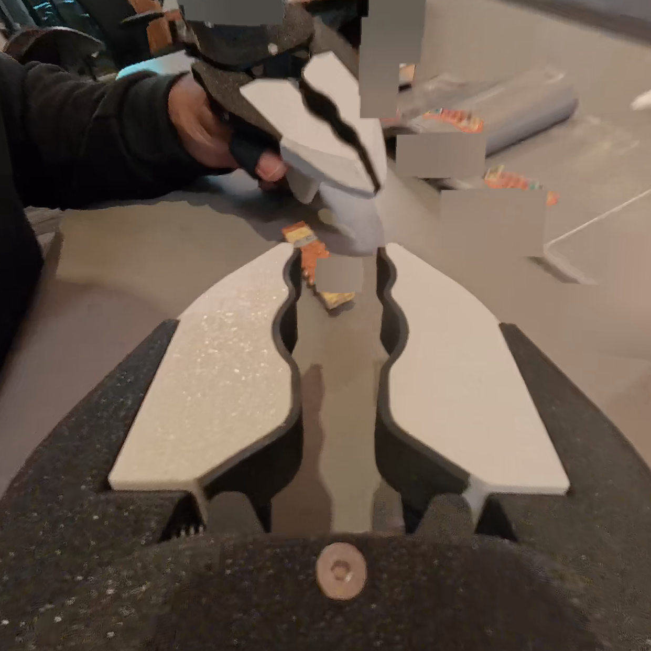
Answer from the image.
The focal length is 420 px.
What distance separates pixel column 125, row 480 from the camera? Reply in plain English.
67 millimetres, roughly.
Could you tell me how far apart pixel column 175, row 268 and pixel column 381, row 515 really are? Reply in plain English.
I'd say 211 millimetres.
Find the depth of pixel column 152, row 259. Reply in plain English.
Approximately 308 millimetres.
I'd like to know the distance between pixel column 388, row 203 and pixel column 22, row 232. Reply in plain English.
About 263 millimetres, straight-line.
